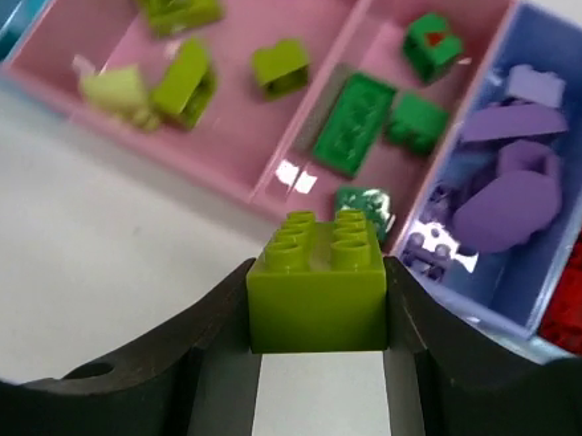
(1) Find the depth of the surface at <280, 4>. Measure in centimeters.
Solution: 35.2cm
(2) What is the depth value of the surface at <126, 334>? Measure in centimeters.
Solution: 32.7cm
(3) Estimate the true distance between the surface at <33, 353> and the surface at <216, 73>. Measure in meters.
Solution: 0.205m
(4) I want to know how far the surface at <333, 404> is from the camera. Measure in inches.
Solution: 12.3in
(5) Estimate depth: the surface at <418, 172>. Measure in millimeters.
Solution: 322mm
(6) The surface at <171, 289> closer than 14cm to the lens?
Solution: No
